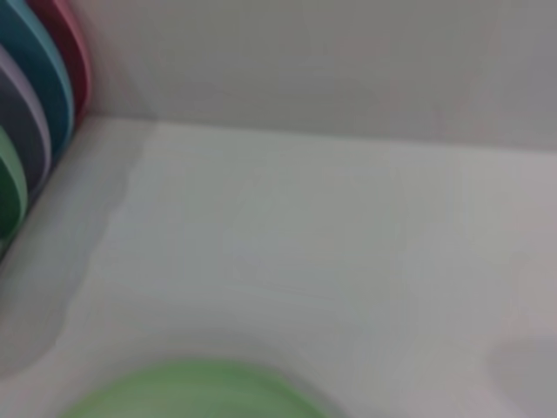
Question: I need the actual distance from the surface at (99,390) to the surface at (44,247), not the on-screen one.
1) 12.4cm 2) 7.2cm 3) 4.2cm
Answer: 1

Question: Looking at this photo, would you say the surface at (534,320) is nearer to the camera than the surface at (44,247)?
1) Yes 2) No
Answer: 1

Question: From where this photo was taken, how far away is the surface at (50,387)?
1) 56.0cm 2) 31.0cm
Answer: 2

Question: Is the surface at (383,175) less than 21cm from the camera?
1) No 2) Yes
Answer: 1

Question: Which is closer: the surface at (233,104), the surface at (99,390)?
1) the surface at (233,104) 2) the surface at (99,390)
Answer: 2

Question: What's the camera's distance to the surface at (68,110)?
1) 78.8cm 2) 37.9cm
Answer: 2

